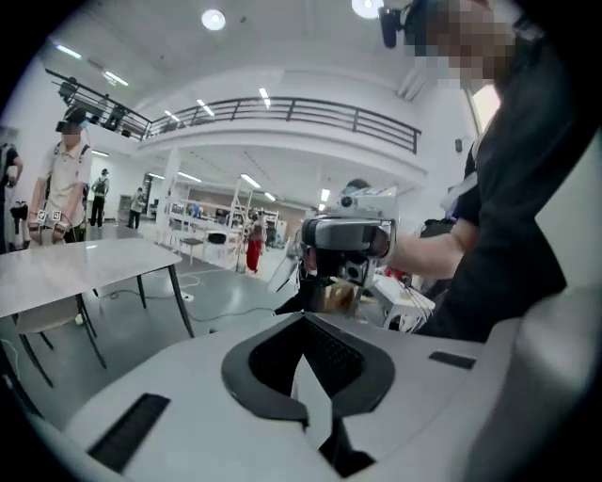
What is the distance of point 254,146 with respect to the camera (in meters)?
2.239

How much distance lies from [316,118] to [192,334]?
3.588 meters

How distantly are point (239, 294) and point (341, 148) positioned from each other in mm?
2747

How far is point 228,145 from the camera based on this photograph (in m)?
2.284

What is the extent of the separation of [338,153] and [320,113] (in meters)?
1.114

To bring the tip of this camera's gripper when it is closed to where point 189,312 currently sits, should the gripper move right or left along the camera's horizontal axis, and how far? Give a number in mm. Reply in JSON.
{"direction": "left", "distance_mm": 1150}

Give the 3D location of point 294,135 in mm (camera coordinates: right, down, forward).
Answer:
(-84, -1831, 2079)

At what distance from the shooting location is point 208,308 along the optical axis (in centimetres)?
134.7

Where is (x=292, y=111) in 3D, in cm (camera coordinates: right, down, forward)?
(-15.4, -259.9, 222.1)

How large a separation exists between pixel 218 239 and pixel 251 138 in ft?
6.992

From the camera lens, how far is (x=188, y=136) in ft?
7.575

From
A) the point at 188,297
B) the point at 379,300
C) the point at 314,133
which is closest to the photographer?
the point at 379,300

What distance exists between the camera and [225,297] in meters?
1.684

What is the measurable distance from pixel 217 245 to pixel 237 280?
3.389ft

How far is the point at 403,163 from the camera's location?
1927mm

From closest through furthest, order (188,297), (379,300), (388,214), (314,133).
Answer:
(388,214), (379,300), (188,297), (314,133)

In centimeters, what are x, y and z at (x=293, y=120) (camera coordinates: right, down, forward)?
(-11.4, -237.3, 224.5)

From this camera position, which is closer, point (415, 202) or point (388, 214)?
point (388, 214)

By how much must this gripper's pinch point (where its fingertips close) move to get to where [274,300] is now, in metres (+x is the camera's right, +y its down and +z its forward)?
(-0.379, 0.790, 1.849)

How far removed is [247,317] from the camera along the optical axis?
1.425 meters

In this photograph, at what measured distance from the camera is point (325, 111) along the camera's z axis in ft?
7.114

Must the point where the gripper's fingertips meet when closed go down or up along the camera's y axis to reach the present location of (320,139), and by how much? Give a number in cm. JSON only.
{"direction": "up", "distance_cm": 175.5}

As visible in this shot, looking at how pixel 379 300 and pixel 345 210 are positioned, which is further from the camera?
pixel 379 300

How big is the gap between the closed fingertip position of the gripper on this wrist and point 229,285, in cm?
227.5

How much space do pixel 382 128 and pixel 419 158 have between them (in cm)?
93.4

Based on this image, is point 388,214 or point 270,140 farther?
point 270,140

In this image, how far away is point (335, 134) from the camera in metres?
1.945
